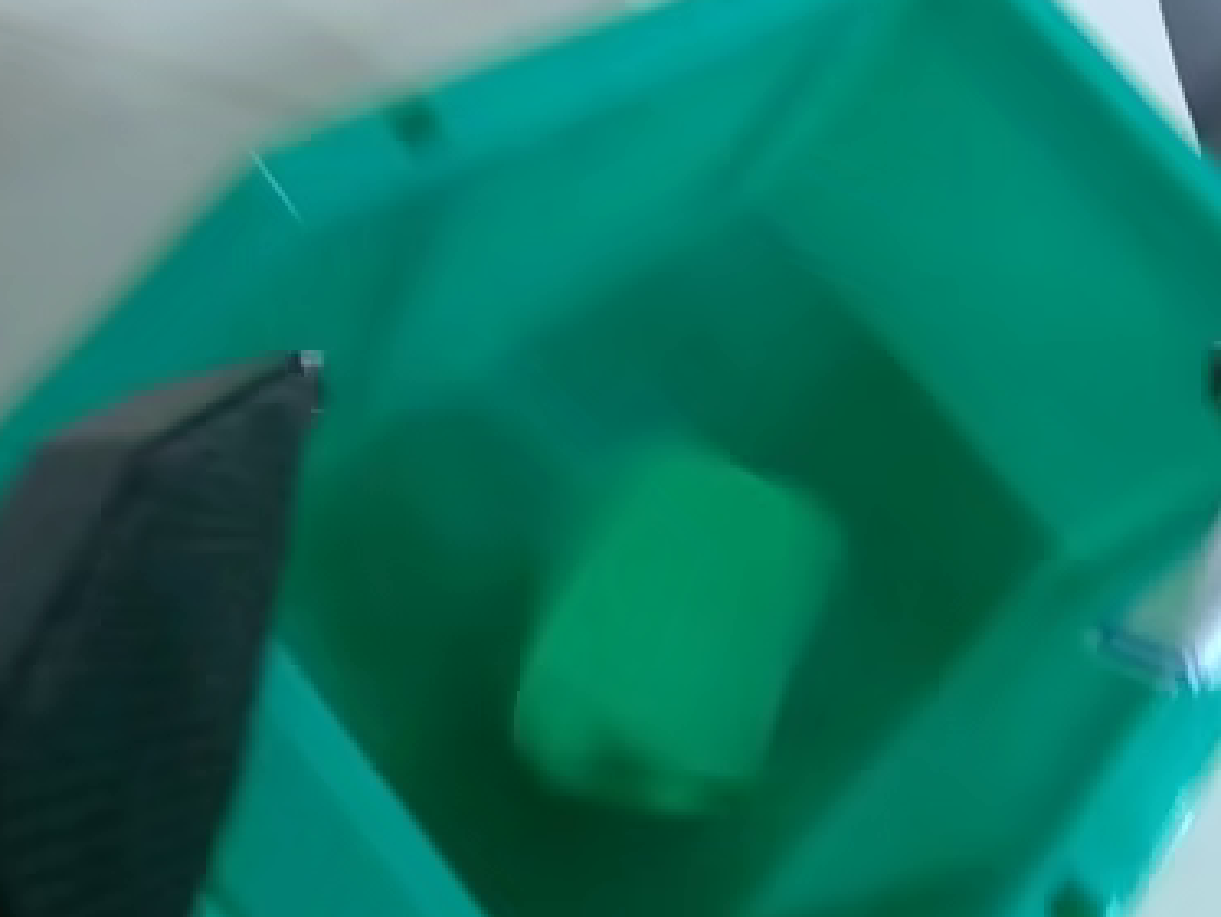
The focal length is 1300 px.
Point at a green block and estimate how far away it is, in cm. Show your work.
Location: (675, 623)
Edges: (592, 797), (754, 472)
Size in the image = √((754 - 592)² + (797 - 472)²) = 363 px
Real size ≈ 6.0 cm
Depth = focal length × real size / size in the image = 1300 × 6.0 / 363 = 21.5 cm
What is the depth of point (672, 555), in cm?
21.5
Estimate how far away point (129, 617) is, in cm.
6.7
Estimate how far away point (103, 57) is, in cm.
24.8
